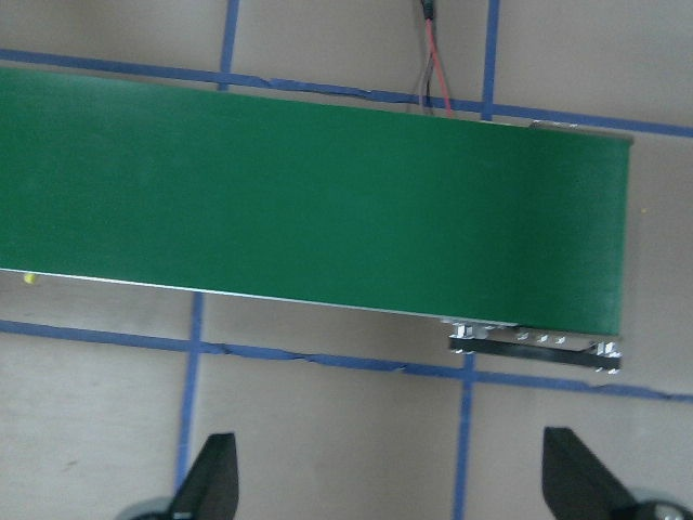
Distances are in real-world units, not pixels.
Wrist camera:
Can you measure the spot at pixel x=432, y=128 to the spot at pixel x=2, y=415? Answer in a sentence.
The direct distance between the spot at pixel x=432, y=128 and the spot at pixel x=2, y=415 works out to 0.433 m.
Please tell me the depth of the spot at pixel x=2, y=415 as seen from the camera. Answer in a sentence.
The camera's distance to the spot at pixel x=2, y=415 comes out to 0.429 m.
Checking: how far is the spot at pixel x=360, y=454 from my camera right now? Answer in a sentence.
The image puts the spot at pixel x=360, y=454 at a depth of 0.436 m.
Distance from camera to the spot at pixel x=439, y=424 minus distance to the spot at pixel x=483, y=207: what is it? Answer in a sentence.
The spot at pixel x=439, y=424 is more remote from the camera than the spot at pixel x=483, y=207 by 0.068 m.
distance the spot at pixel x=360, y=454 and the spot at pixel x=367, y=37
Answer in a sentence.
Taking depth into account, the spot at pixel x=360, y=454 and the spot at pixel x=367, y=37 are 0.376 m apart.
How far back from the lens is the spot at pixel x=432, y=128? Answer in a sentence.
The z-distance from the camera to the spot at pixel x=432, y=128 is 0.373 m.
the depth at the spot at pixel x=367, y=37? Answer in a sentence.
The camera is separated from the spot at pixel x=367, y=37 by 0.463 m.
